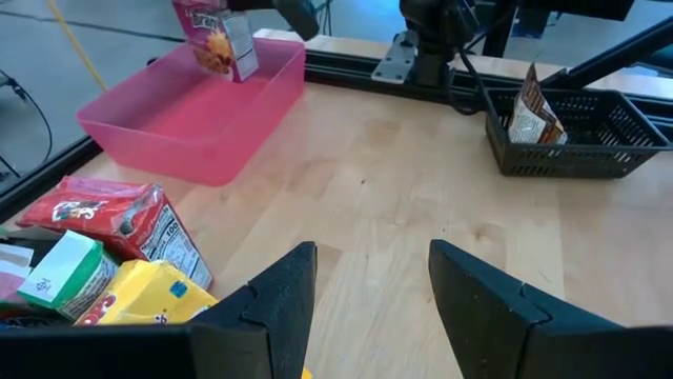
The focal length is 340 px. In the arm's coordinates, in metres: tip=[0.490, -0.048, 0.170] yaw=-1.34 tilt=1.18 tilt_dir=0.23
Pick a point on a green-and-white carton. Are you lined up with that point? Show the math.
Green-and-white carton: at (68, 279)
Spot straight below the gripper: below the image
Gap right in the image ≈ -0.140 m
Gap up in the image ≈ 0.023 m
Image right, in the arm's axes = (cos(yaw), sin(yaw)) = (cos(-1.34), sin(-1.34)) = (0.229, -0.973)
Image up, in the arm's axes = (-sin(yaw), cos(yaw)) = (0.973, 0.229)
Move = gap right * image right + gap up * image up = -0.140 * (0.229, -0.973) + 0.023 * (0.973, 0.229) = (-0.010, 0.141) m
New position = tip + move = (0.490, -0.048) + (-0.010, 0.141) = (0.480, 0.093) m
Length of the move = sqrt((-0.010)^2 + 0.141^2) = 0.141 m
Lined up (within 0.02 m)? 0.141 >= 0.02, so no
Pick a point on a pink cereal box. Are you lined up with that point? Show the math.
Pink cereal box: at (216, 26)
Spot straight below the gripper: below the image
Gap right in the image ≈ -0.171 m
Gap up in the image ≈ 0.399 m
Image right, in the arm's axes = (cos(yaw), sin(yaw)) = (cos(-1.34), sin(-1.34)) = (0.229, -0.973)
Image up, in the arm's axes = (-sin(yaw), cos(yaw)) = (0.973, 0.229)
Move = gap right * image right + gap up * image up = -0.171 * (0.229, -0.973) + 0.399 * (0.973, 0.229) = (0.349, 0.258) m
New position = tip + move = (0.490, -0.048) + (0.349, 0.258) = (0.839, 0.210) m
Length of the move = sqrt(0.349^2 + 0.258^2) = 0.434 m
Lined up (within 0.02 m)? 0.434 >= 0.02, so no
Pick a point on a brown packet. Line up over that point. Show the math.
Brown packet: at (533, 127)
Spot straight below the gripper: below the image
Gap right in the image ≈ 0.189 m
Gap up in the image ≈ 0.235 m
Image right, in the arm's axes = (cos(yaw), sin(yaw)) = (cos(-1.34), sin(-1.34)) = (0.229, -0.973)
Image up, in the arm's axes = (-sin(yaw), cos(yaw)) = (0.973, 0.229)
Move = gap right * image right + gap up * image up = 0.189 * (0.229, -0.973) + 0.235 * (0.973, 0.229) = (0.272, -0.130) m
New position = tip + move = (0.490, -0.048) + (0.272, -0.130) = (0.762, -0.178) m
Length of the move = sqrt(0.272^2 + (-0.130)^2) = 0.301 m
Already lined up (within 0.02 m)? 0.301 >= 0.02, so no
